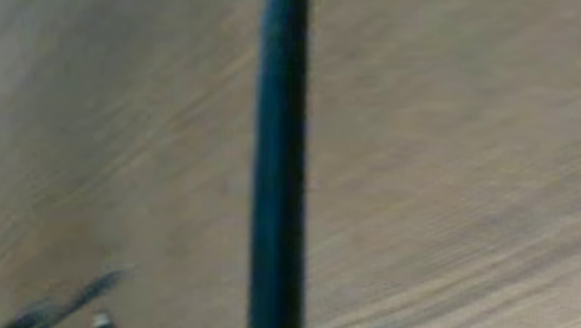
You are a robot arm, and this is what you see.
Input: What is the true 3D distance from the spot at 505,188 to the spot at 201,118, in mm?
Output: 177
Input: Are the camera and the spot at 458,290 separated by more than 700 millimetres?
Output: no
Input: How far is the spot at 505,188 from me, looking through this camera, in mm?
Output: 321
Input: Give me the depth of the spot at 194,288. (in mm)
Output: 426
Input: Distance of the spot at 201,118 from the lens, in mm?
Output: 404
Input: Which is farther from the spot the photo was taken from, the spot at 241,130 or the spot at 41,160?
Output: spot at 41,160
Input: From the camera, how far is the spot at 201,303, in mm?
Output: 425
